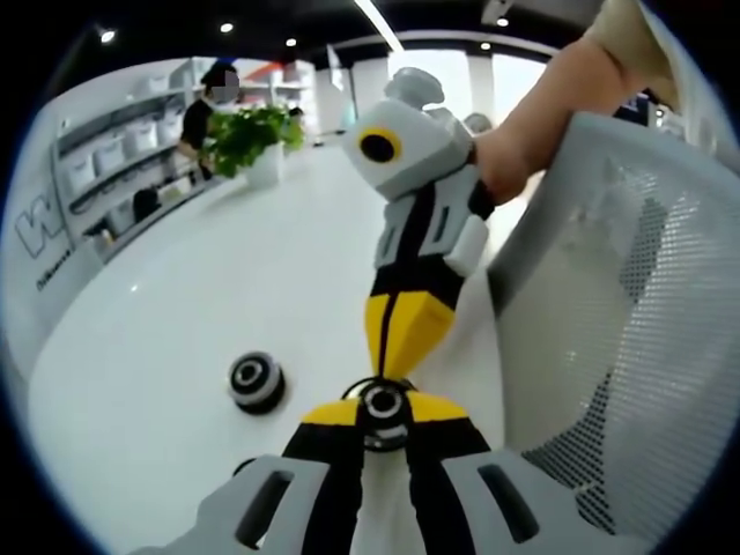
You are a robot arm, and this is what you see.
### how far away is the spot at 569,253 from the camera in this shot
The depth is 15.7 centimeters.

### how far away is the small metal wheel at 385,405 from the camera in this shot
The depth is 12.3 centimeters.

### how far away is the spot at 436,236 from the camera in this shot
The depth is 13.1 centimeters.

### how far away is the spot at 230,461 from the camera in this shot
The depth is 10.7 centimeters.

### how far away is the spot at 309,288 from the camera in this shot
The depth is 24.2 centimeters.

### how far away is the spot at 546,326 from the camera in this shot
The depth is 17.1 centimeters.

